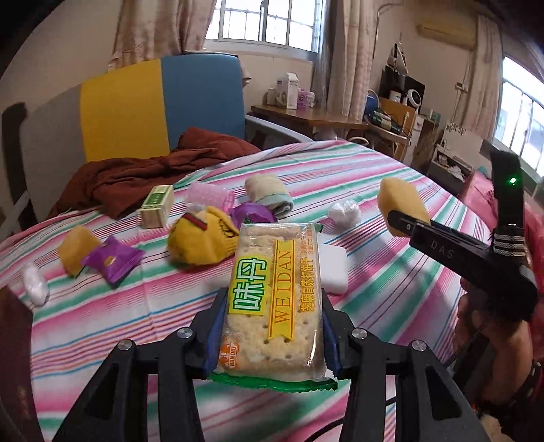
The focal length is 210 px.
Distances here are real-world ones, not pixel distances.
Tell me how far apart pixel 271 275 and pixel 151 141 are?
88.5 cm

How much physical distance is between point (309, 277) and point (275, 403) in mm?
99

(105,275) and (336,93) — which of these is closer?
(105,275)

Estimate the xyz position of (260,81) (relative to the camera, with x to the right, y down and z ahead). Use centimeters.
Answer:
(-6.5, -101.3, 107.6)

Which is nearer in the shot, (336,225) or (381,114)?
(336,225)

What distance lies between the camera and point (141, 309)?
163 millimetres

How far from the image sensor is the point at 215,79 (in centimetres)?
72.3

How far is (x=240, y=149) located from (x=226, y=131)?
0.388 metres

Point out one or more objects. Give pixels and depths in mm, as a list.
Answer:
- striped bedsheet [362,182]: 412 mm
- cracker packet [272,299]: 101 mm

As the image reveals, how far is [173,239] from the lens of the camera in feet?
0.632

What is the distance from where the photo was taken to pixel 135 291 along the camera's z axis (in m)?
0.178

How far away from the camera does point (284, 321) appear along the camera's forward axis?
3.69 inches

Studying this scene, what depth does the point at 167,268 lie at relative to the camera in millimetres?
206

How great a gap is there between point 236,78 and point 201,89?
187 mm

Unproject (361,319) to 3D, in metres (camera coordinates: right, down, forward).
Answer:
(0.087, 0.077, 0.174)

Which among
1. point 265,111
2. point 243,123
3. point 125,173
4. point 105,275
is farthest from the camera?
point 265,111

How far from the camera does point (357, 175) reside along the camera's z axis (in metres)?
0.438

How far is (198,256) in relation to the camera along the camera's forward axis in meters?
0.195
